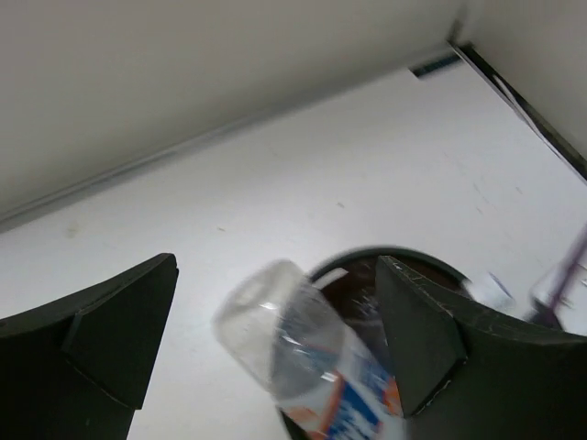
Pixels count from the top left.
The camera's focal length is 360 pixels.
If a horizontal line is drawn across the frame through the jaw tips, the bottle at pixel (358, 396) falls below it.
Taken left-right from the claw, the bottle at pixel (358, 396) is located 5.2cm to the right.
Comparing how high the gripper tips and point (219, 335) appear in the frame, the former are higher.
